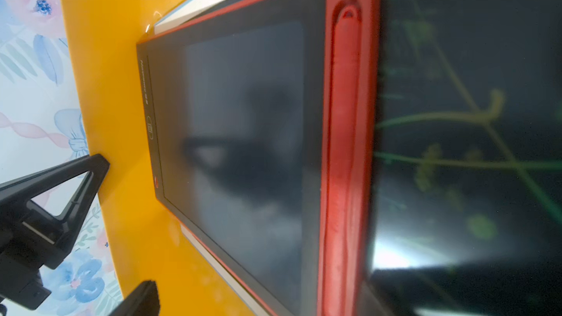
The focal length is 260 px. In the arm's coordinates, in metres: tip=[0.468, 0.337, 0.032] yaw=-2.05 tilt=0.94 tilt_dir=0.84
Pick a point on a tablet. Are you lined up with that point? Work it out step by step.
Tablet: at (257, 79)
Spot straight below the gripper: (308, 268)
Error right in the image ~ -0.032 m
Error up in the image ~ 0.070 m
Image right, in the arm's axes = (cos(yaw), sin(yaw)) = (cos(-2.05), sin(-2.05)) = (-0.461, -0.887)
Image up, in the arm's axes = (-sin(yaw), cos(yaw)) = (0.887, -0.461)
Move = error right * image right + error up * image up = -0.032 * (-0.461, -0.887) + 0.070 * (0.887, -0.461) = (0.077, -0.004) m
New position = tip + move = (0.468, 0.337) + (0.077, -0.004) = (0.545, 0.333) m
Distance to move = sqrt(0.077**2 + (-0.004)**2) = 0.077 m
Lined up (within 0.02 m)? 0.077 >= 0.02, so no
